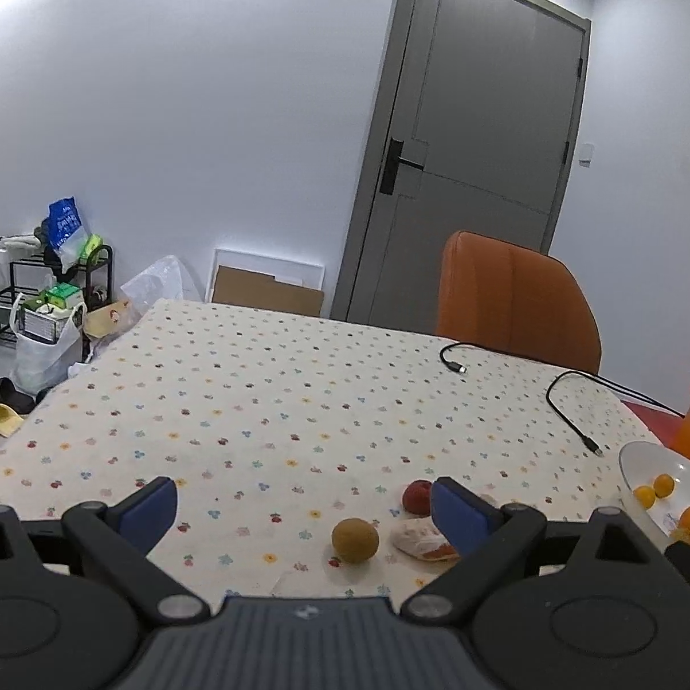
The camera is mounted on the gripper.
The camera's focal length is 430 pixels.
Q: From this photo, how wide is the round yellow-green fruit located at column 356, row 540?
A: Around 27 mm
Q: For this photo, is the red fruit located at column 417, row 496 or the plate located at column 643, row 459 closer to the camera?
A: The red fruit
